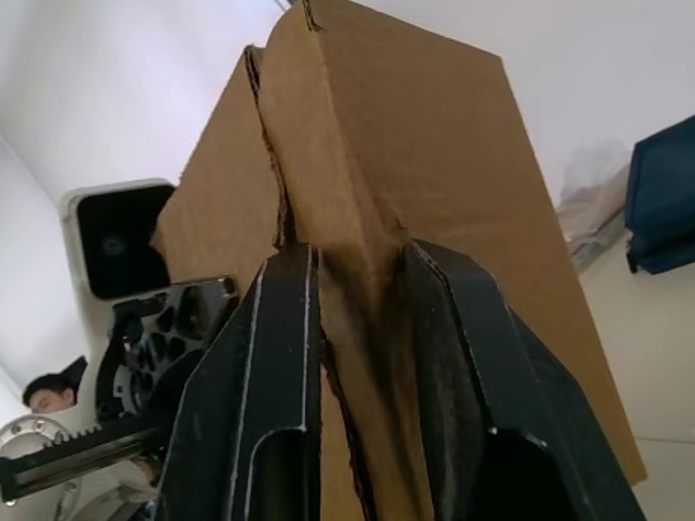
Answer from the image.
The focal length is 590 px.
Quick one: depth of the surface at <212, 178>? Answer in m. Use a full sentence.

Seen from the camera, the surface at <212, 178> lies at a depth of 0.141 metres.

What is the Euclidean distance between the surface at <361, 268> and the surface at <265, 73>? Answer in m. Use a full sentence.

In the real scene, the surface at <361, 268> and the surface at <265, 73> are separated by 0.045 metres, point to point.

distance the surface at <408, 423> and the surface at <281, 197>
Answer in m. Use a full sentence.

Measured in 3D, the distance from the surface at <408, 423> to the surface at <281, 197> is 0.047 metres.

